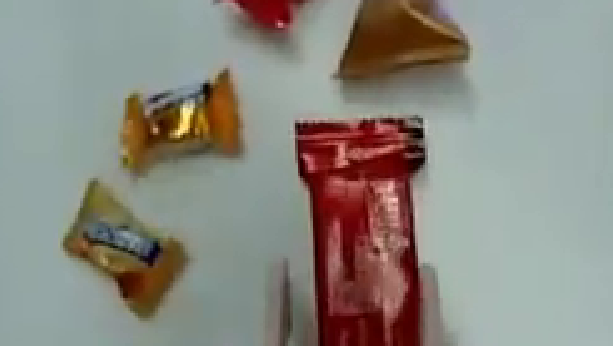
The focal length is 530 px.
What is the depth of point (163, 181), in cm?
16.7
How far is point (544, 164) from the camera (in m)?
0.151
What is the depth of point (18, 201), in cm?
17.2
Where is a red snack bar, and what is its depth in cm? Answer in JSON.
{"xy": [356, 161], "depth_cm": 14.9}
